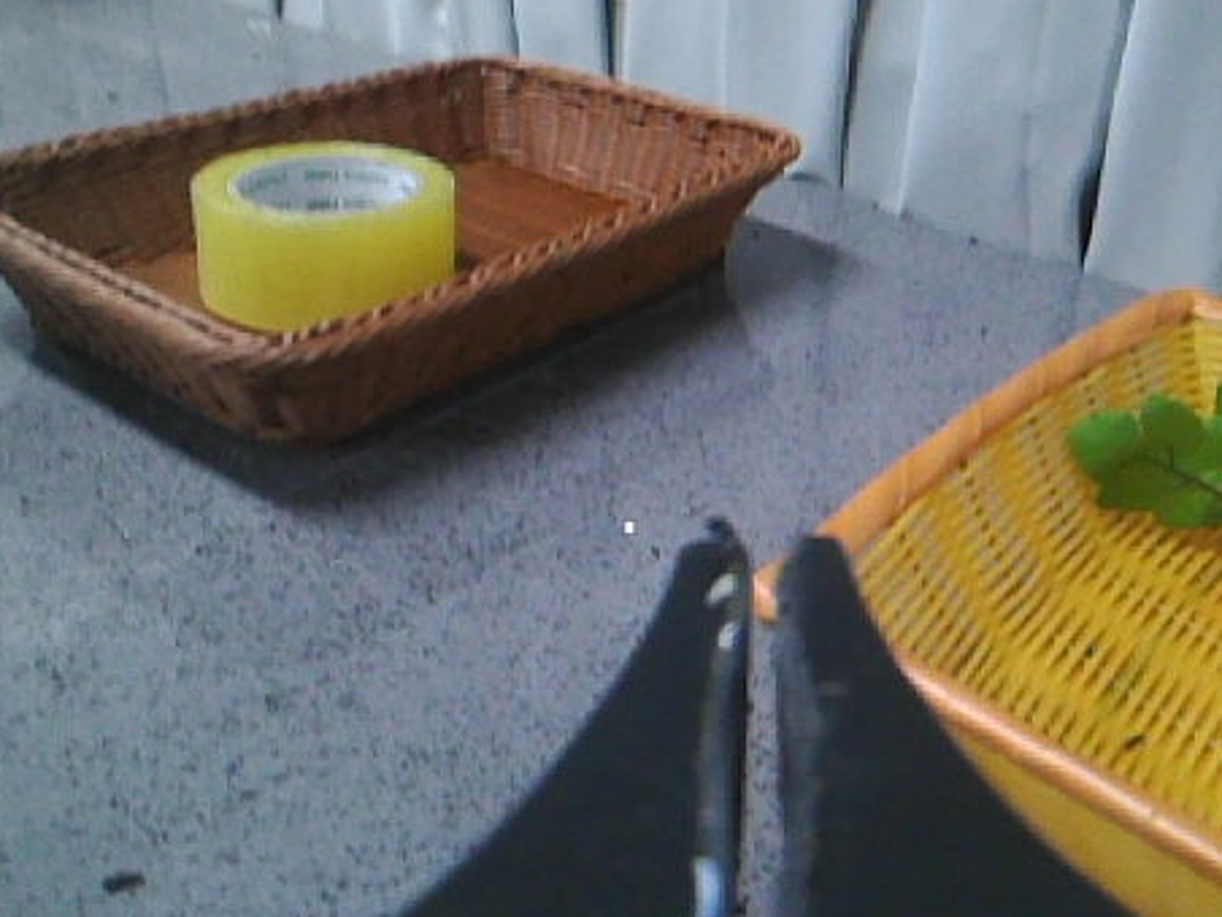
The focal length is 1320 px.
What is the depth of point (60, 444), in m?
0.493
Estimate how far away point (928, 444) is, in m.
0.407
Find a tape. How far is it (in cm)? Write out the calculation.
Pixel: (312, 231)
Endpoints: (198, 245), (454, 221)
Apparent size = sqrt((454 - 198)**2 + (245 - 221)**2) = 257 px
Actual size ~ 10.5 cm
Distance = focal length * actual size / apparent size = 1320 * 10.5 / 257 = 53.9 cm
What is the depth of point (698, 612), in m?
0.096
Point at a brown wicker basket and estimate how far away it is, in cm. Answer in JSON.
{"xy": [642, 166], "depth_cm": 72.6}
